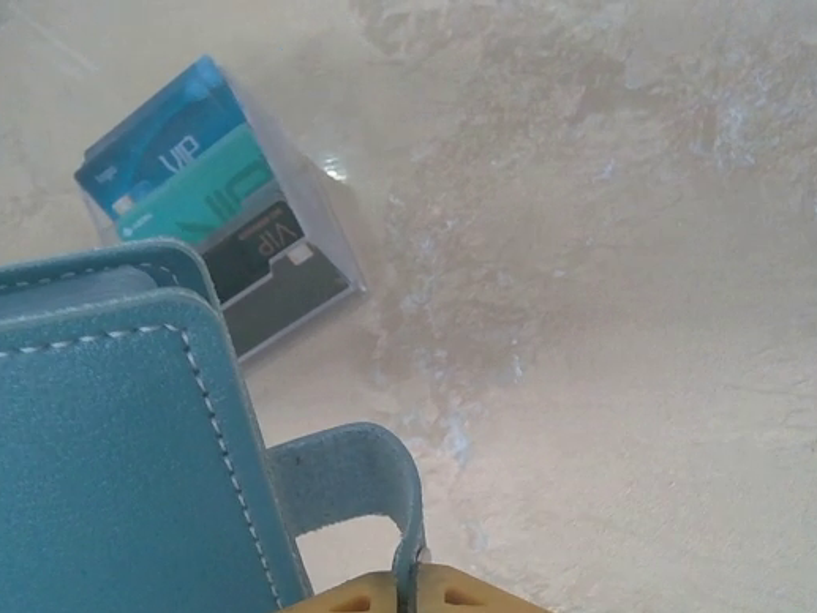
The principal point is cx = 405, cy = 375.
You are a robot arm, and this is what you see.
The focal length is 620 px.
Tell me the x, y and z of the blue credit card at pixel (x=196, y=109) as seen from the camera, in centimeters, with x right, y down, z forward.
[-10.3, -13.1, 30.4]
